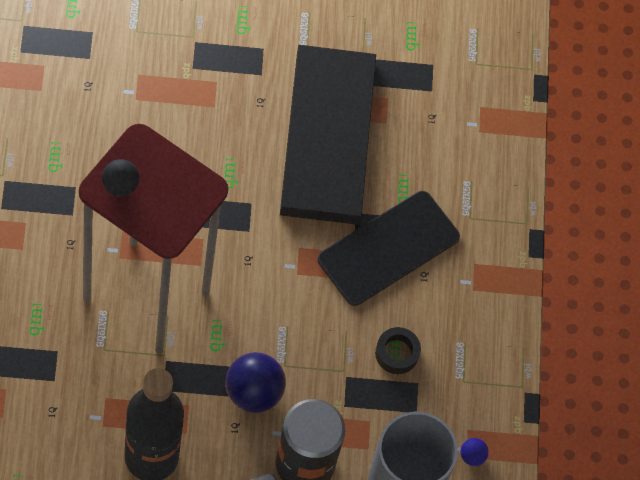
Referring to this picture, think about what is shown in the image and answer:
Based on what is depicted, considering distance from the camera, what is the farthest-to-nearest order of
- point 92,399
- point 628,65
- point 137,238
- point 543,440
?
point 628,65
point 543,440
point 92,399
point 137,238

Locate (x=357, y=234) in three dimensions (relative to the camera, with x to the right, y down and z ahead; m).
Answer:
(0.043, -0.006, 2.915)

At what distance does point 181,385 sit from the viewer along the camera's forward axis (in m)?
2.831

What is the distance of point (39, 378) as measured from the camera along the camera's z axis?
2.819 m

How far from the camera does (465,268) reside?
9.576 ft

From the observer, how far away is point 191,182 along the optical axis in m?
2.615

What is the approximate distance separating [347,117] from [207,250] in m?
0.292

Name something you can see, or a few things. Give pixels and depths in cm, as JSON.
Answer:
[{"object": "ball", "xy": [474, 452], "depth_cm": 279.8}]

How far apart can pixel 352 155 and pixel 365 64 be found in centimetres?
12.0

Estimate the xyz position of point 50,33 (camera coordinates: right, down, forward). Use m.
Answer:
(-0.317, -0.243, 2.993)

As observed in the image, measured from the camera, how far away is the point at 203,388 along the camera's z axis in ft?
9.290

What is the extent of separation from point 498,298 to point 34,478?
0.566 metres

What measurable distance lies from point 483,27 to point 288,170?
0.316 metres

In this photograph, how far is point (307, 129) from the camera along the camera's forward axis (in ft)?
9.662

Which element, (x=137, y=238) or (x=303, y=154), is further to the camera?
(x=303, y=154)

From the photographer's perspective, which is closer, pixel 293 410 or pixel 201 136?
pixel 293 410

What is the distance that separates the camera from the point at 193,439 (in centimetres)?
280.7

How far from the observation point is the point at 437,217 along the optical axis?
115.45 inches
